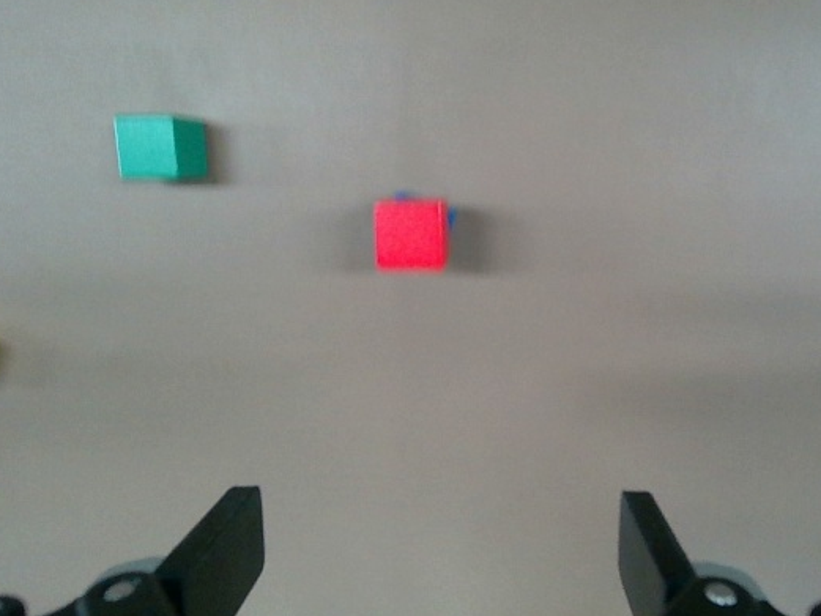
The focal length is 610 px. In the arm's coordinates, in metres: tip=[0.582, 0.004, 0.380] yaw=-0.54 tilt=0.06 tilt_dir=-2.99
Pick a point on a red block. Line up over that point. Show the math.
Red block: pixel (408, 235)
Going straight down, the gripper lands at: (492, 283)
Error right in the image ≈ -0.061 m
Error up in the image ≈ 0.049 m
Image right, in the arm's axes = (cos(yaw), sin(yaw)) = (cos(-0.54), sin(-0.54)) = (0.858, -0.514)
Image up, in the arm's axes = (-sin(yaw), cos(yaw)) = (0.514, 0.858)
Move = error right × image right + error up × image up = -0.061 × (0.858, -0.514) + 0.049 × (0.514, 0.858) = (-0.027, 0.073) m
Goal = tip + move = (0.582, 0.004) + (-0.027, 0.073) = (0.555, 0.077) m
Distance to move = √((-0.027)² + 0.073²) = 0.078 m
Already lined up (within 0.02 m)? 0.078 ≥ 0.02, so no
